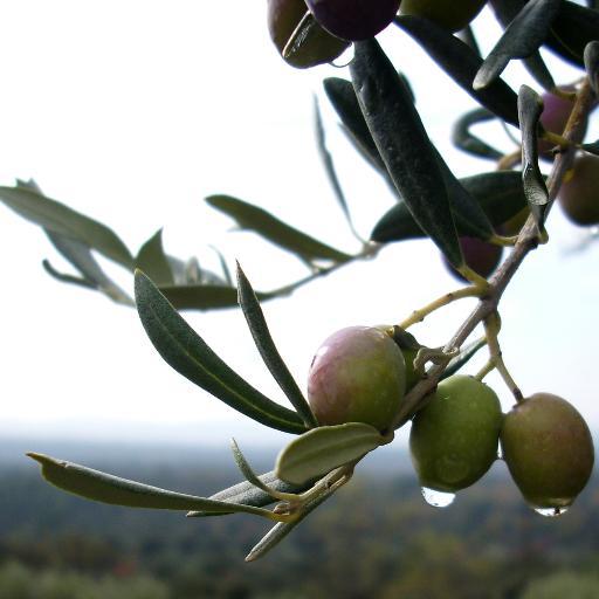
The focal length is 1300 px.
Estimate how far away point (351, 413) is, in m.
0.234
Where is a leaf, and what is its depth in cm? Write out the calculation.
Location: (128, 490)
Edge pixels: (29, 455), (263, 514)
Size in the image = √((263 − 29)² + (514 − 455)²) = 241 px
Real size ≈ 4.1 cm
Depth = focal length × real size / size in the image = 1300 × 4.1 / 241 = 22.1 cm
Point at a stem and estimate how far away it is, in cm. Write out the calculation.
Location: (510, 261)
Edge pixels: (398, 426), (591, 89)
Size in the image = √((591 − 398)² + (426 − 89)²) = 388 px
Real size ≈ 7.9 cm
Depth = focal length × real size / size in the image = 1300 × 7.9 / 388 = 26.5 cm
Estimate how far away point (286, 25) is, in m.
0.248
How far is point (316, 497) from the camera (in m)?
0.239
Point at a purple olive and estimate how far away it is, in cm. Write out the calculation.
Location: (548, 451)
Edge pixels: (535, 393), (559, 508)
Size in the image = √((559 − 535)² + (508 − 393)²) = 117 px
Real size ≈ 2.3 cm
Depth = focal length × real size / size in the image = 1300 × 2.3 / 117 = 25.6 cm
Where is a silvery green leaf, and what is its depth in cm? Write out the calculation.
Location: (204, 360)
Edge pixels: (135, 286), (301, 432)
Size in the image = √((301 − 135)² + (432 − 286)²) = 221 px
Real size ≈ 4.2 cm
Depth = focal length × real size / size in the image = 1300 × 4.2 / 221 = 24.7 cm
